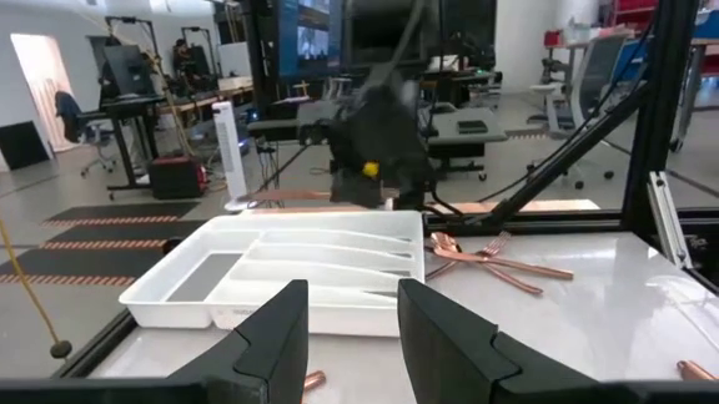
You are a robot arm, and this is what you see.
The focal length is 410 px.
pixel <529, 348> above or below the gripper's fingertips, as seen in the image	Below.
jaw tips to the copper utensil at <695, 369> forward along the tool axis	207mm.
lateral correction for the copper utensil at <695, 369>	Right.
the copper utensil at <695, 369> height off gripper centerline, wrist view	192mm down.
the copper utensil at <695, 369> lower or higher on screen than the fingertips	Lower.
